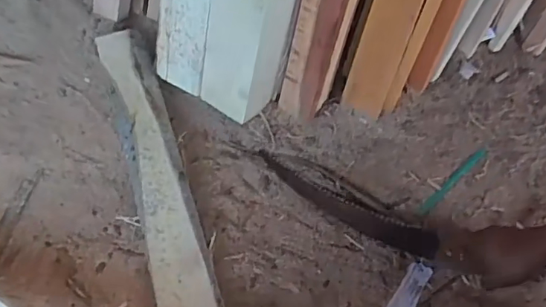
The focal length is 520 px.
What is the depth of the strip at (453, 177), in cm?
88.2
